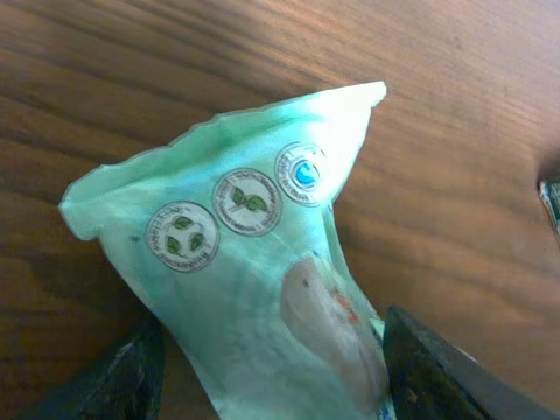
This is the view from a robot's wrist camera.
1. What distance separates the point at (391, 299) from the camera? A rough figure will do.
0.14 metres
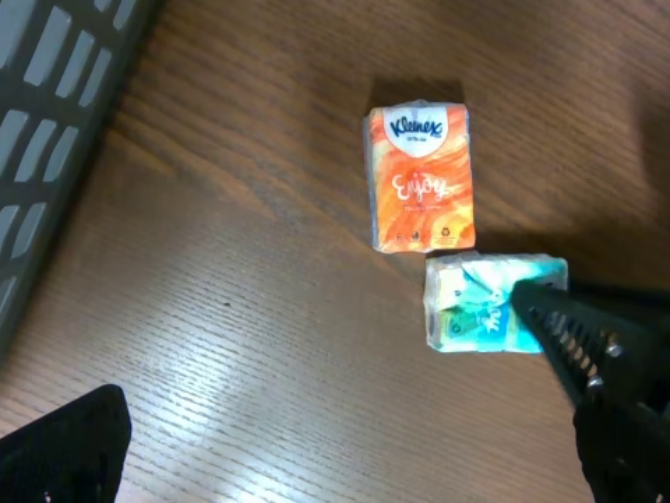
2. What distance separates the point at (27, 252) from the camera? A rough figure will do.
0.22 metres
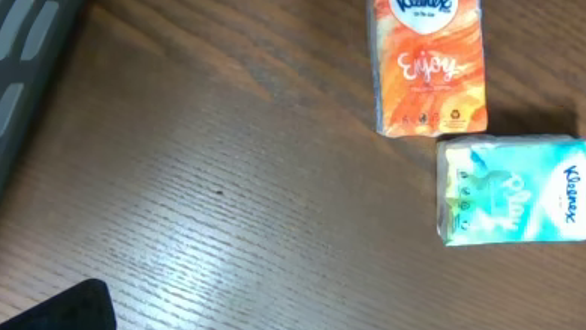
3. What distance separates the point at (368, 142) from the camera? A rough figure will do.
0.26 metres
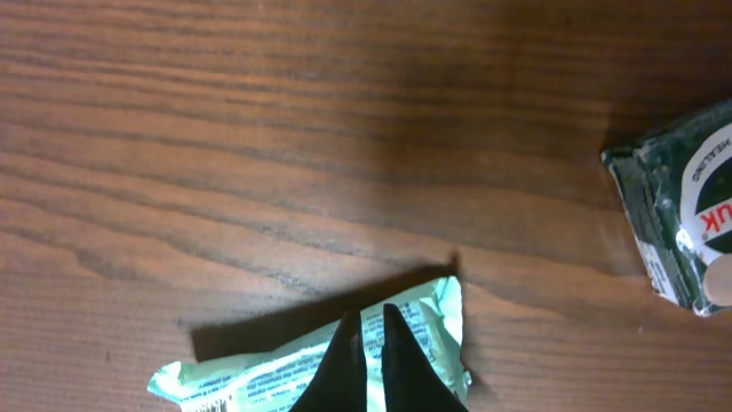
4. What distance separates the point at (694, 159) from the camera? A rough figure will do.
0.12 metres
